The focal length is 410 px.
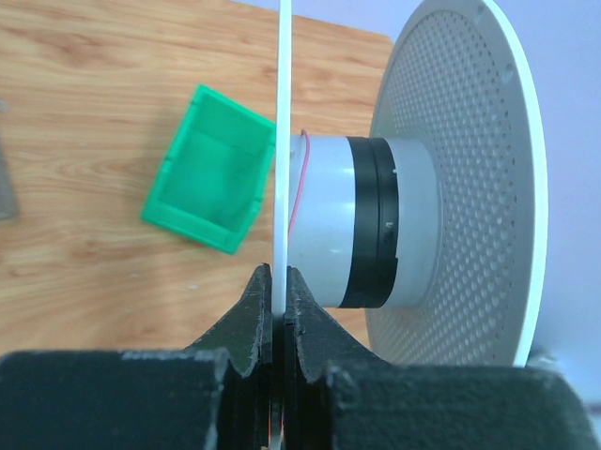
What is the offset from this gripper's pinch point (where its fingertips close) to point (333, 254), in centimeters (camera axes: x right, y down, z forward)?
(2.1, -0.8, 0.6)

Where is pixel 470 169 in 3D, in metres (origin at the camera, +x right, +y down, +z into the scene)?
(0.054, -0.018, 0.131)

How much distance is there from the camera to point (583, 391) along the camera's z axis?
76.3cm

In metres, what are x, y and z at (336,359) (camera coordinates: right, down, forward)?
(0.006, 0.024, 0.073)

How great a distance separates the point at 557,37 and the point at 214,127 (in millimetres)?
643

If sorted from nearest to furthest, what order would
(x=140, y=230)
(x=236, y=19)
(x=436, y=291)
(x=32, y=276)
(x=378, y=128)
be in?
(x=436, y=291), (x=378, y=128), (x=32, y=276), (x=140, y=230), (x=236, y=19)

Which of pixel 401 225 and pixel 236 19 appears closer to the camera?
pixel 401 225

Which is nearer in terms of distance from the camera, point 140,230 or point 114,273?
point 114,273

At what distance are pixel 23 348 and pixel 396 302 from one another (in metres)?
0.38

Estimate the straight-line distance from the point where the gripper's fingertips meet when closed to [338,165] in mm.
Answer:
49

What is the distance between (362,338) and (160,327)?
11.21 inches

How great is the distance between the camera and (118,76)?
1.766 ft

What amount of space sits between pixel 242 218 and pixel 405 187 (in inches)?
13.81

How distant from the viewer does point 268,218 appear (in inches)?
22.78

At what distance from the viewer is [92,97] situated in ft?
1.67

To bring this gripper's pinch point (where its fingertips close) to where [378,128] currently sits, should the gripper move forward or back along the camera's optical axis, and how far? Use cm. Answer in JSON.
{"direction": "forward", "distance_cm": 7.2}

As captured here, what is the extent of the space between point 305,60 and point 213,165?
1.054 ft

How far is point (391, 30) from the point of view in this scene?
3.041 feet

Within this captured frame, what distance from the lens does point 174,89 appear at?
0.58 metres

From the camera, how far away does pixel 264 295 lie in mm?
112

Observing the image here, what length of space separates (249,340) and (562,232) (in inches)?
33.40

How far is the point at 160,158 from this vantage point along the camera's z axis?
0.53 metres

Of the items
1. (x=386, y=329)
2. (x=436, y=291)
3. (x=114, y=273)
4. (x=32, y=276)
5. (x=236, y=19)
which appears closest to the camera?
(x=436, y=291)

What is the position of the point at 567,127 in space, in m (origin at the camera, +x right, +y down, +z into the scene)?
(0.480, -0.176, 0.748)

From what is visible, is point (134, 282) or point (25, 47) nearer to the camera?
point (134, 282)

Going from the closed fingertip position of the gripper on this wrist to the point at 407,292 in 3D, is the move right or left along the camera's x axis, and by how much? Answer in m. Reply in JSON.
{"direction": "right", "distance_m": 0.049}

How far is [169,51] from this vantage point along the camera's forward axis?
599 mm
